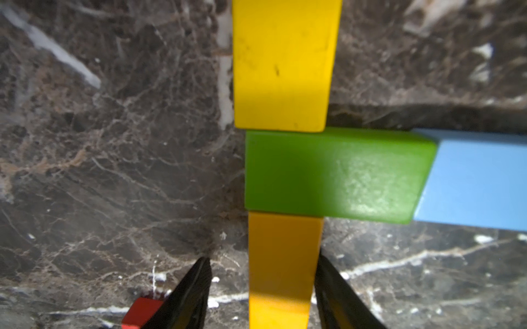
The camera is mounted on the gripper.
L/R of the green block at 355,174 w.r.t. gripper: right
the light blue block at 474,192 horizontal side vs hand: right
gripper aim correction toward the long yellow block at 284,33 (inches): 0.3 to the right; 3.7 up
wrist cam up-down from the tool axis to the green block at 355,174 (inches): 2.2 up
camera depth of the long yellow block at 284,33 (inches): 2.0
